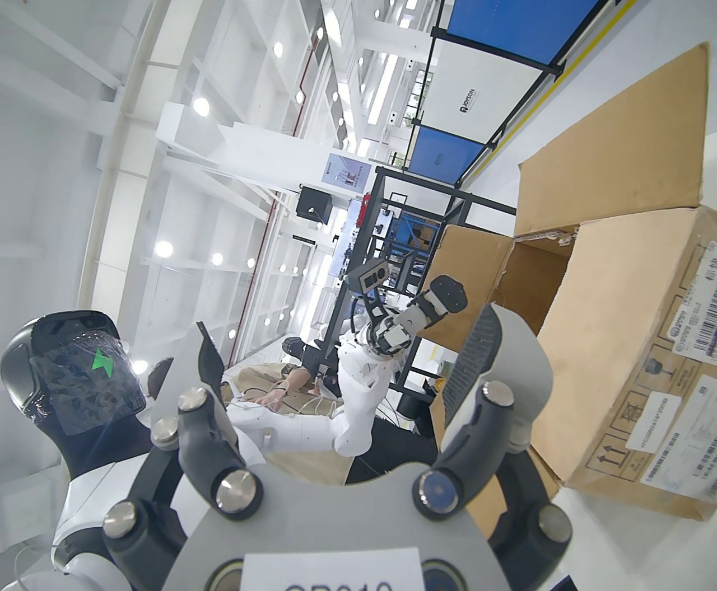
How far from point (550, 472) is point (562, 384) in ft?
0.258

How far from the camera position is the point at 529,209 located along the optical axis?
0.396 meters

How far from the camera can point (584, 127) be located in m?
0.279

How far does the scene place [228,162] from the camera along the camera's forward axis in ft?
10.789

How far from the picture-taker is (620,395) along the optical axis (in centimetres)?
19.2

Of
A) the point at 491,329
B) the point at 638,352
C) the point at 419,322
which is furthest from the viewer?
the point at 419,322

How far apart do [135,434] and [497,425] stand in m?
0.610

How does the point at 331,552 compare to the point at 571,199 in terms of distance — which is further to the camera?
the point at 571,199

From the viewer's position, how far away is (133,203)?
8.759ft

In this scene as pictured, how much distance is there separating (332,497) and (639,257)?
0.951 ft

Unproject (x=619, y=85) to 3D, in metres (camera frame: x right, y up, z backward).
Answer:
(1.563, 1.211, -1.371)

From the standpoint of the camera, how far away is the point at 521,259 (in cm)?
46.7

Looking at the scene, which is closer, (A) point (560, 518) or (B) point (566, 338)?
(A) point (560, 518)

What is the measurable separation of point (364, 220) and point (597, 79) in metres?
2.026

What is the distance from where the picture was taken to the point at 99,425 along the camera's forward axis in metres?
0.416

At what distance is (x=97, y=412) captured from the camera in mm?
416

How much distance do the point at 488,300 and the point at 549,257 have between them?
0.411 feet

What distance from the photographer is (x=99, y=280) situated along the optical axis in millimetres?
2813

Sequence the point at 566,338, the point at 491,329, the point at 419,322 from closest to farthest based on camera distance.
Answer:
the point at 491,329 → the point at 566,338 → the point at 419,322

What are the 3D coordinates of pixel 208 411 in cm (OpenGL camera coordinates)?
(-4.0, -3.3, -7.5)

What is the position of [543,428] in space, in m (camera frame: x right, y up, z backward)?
(0.186, -0.131, -0.253)

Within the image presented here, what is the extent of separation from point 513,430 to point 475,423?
0.016 meters

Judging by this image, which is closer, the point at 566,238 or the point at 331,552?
the point at 331,552
